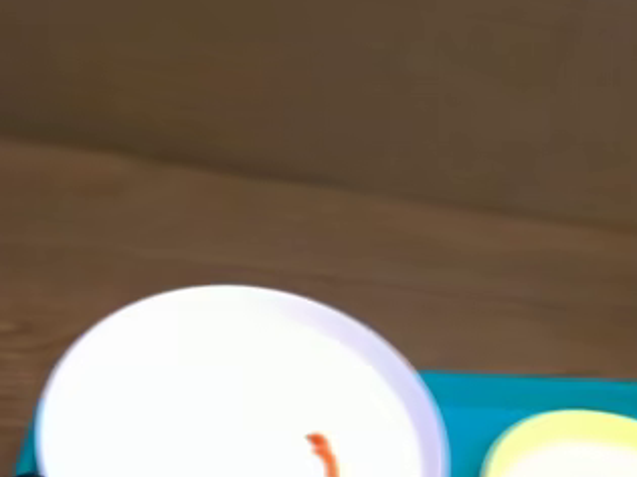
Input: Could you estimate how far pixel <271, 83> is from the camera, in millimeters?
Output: Approximately 586 millimeters.
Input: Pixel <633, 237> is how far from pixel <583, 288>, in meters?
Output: The distance is about 0.157 meters.
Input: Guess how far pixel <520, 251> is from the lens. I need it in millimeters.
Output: Estimated at 577 millimeters.
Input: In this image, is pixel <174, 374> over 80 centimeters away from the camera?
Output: no
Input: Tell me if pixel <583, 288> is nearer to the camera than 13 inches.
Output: no
